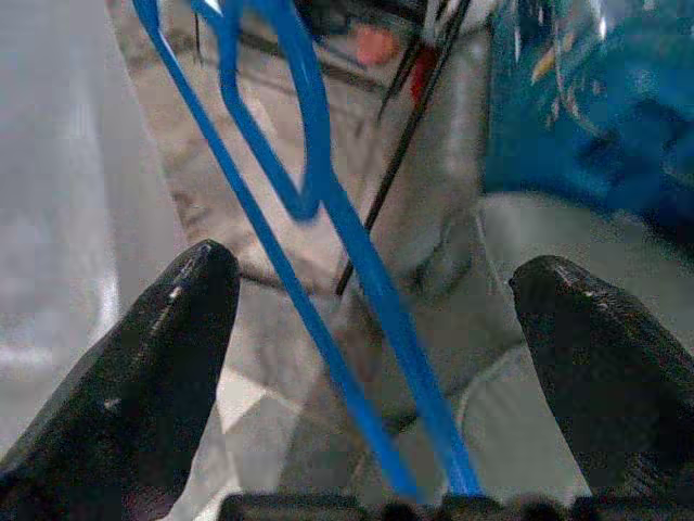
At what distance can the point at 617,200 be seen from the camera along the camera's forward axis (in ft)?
1.481

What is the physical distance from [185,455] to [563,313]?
74 mm

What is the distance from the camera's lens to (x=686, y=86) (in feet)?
1.261

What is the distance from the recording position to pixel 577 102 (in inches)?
16.14

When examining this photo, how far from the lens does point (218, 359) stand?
88 mm

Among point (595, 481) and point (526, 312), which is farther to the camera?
point (526, 312)

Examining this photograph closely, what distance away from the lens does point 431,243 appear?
568 mm

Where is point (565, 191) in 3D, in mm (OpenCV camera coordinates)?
(232, -72, 464)

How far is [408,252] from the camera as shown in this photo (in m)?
0.622

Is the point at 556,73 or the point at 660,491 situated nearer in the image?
the point at 660,491

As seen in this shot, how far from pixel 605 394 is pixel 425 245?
0.510m

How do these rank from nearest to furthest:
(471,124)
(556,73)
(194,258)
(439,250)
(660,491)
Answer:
(660,491) < (194,258) < (556,73) < (439,250) < (471,124)

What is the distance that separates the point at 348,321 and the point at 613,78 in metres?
0.671

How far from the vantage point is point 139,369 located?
0.205 ft

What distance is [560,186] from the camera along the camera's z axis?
46.2cm

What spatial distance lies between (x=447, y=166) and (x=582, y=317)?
59.1 centimetres

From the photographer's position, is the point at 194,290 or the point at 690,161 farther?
the point at 690,161

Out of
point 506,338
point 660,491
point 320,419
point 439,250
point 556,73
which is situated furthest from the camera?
point 320,419

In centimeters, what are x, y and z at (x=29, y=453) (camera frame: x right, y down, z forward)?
(-3.8, 2.3, 5.3)

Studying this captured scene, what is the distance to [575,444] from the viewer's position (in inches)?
3.18

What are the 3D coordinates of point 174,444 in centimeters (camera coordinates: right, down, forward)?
(-2.8, 3.0, 7.1)

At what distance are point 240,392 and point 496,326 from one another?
1.852 ft

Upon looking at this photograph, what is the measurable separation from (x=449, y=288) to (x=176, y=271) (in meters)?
0.441
